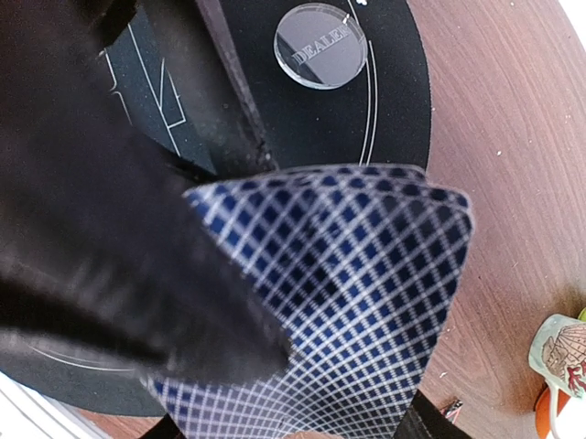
The point at (236, 409) is at a depth of 6.5 cm.
distance from the point at (236, 409) to the point at (438, 142) is roughly 21.7 cm
The direct distance between the point at (359, 54) and the point at (470, 425) works out to 39.4 cm.
From the look of it, the point at (438, 142) is 21.3 cm from the camera.
From the viewpoint of this photo, the point at (499, 172) is 23.0 cm away.
From the viewpoint of this photo, the point at (470, 425) is 26.6 cm away.
